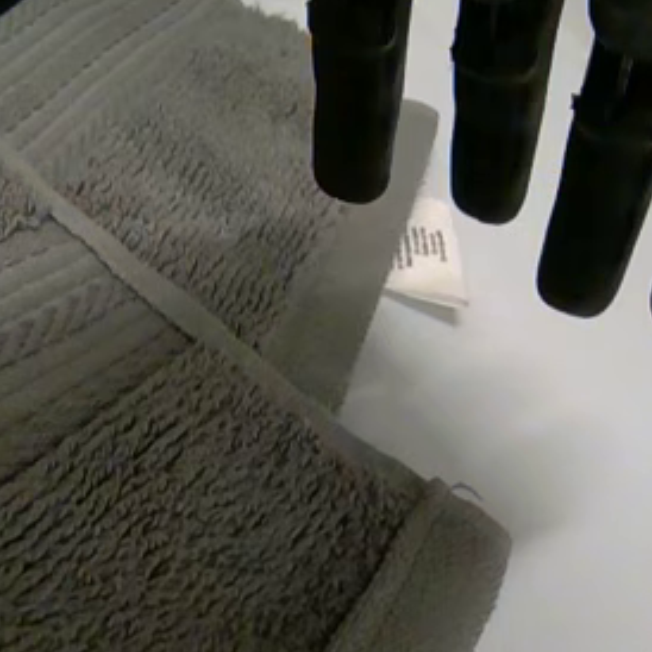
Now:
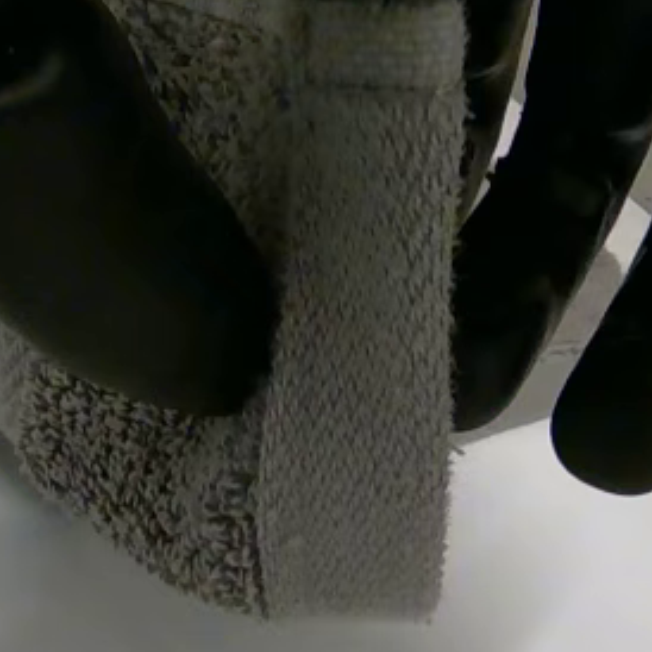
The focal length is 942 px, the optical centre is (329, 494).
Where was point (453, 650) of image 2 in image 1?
out of view
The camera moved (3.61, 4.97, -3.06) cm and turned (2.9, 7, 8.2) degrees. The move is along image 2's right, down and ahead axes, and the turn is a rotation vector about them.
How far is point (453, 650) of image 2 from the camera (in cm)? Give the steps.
In image 1: out of view, so can't triangulate
Estimated depth ≈ 20.1 cm
